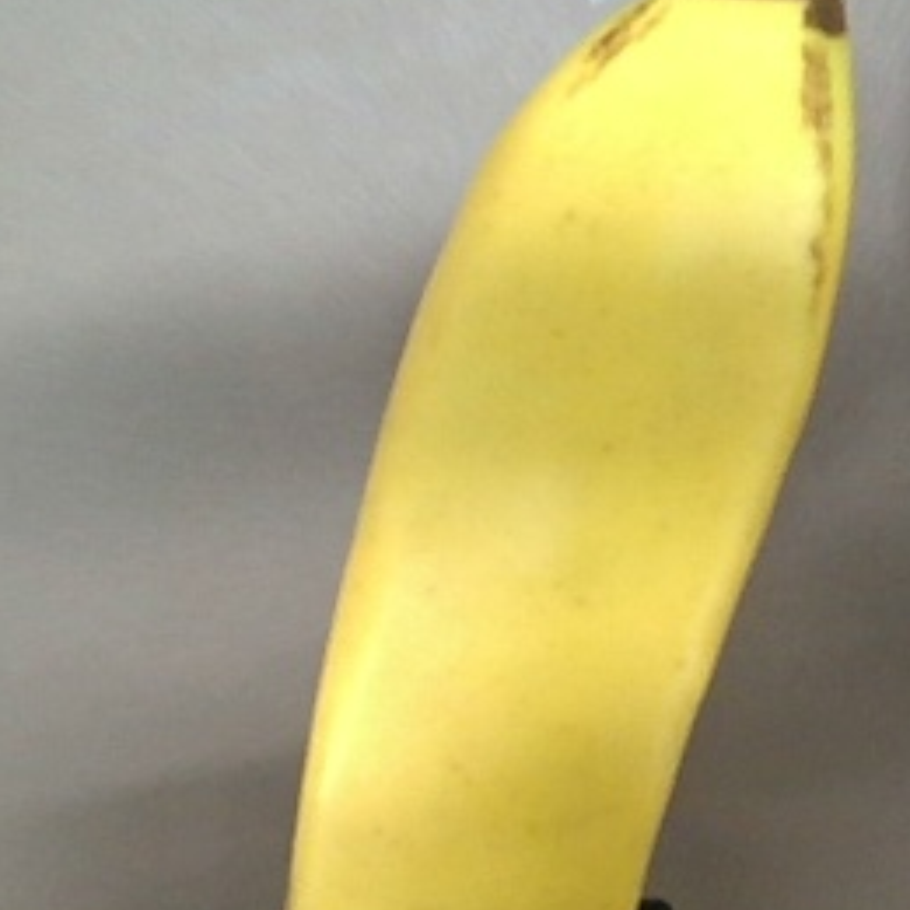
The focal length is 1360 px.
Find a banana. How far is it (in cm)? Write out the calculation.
Pixel: (593, 425)
Opposite edges: (348, 564), (710, 660)
Span in the image = sqrt((710 - 348)^2 + (660 - 564)^2) = 375 px
Actual span ≈ 3.3 cm
Distance = focal length * actual span / span in the image = 1360 * 3.3 / 375 = 12.0 cm
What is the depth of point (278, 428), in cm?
20.0
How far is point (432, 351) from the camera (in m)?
0.12
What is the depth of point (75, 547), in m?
0.20
